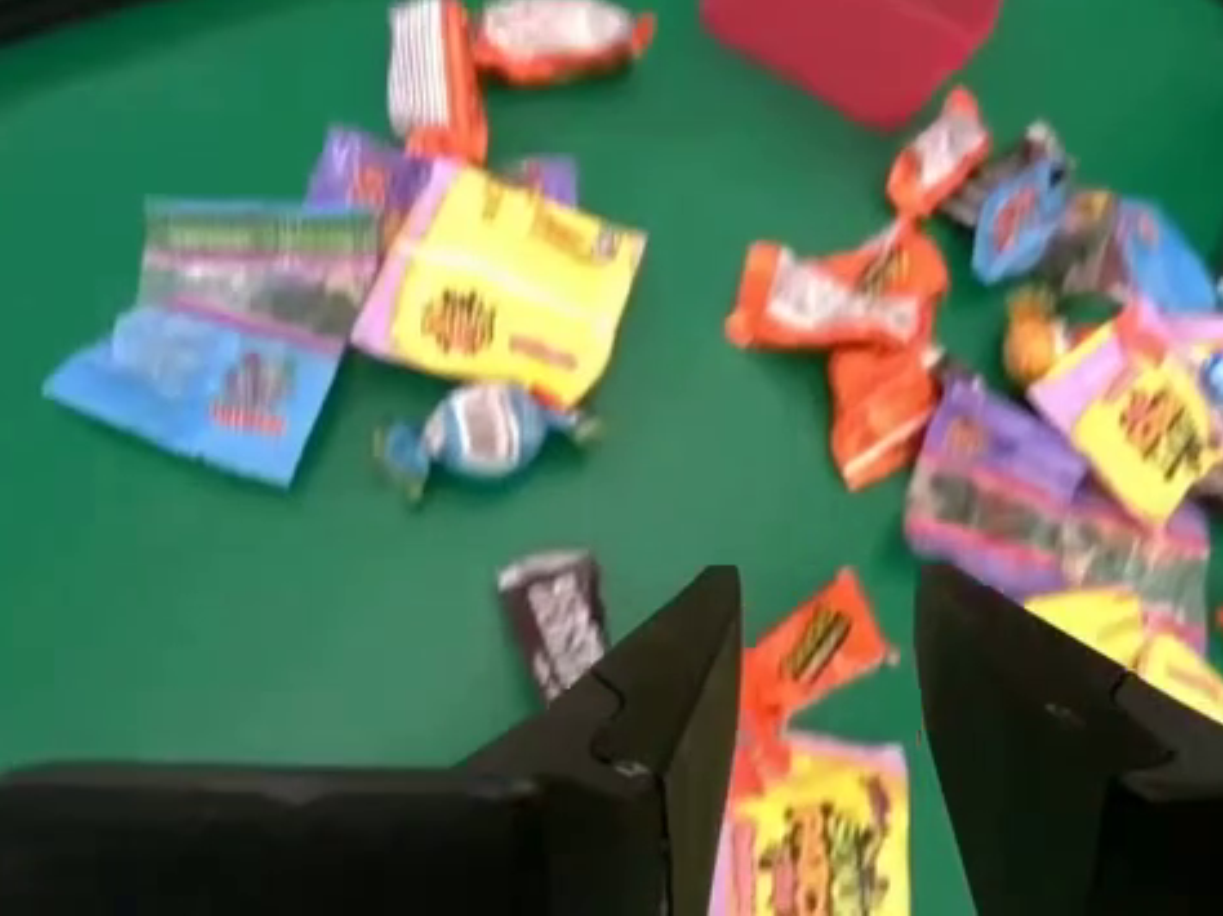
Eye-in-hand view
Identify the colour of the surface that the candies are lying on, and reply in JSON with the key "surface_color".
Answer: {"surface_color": "green"}
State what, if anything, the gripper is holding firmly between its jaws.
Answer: The jaws are open and don't appear to be gripping anything, though wrapped candies lie between and around them.
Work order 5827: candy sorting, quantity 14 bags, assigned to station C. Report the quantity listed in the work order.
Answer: 14 bags
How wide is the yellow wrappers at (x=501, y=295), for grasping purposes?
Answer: 0.08 m.
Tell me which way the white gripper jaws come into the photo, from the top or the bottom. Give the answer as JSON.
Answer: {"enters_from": "bottom", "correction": "the gripper jaws are black, not white"}
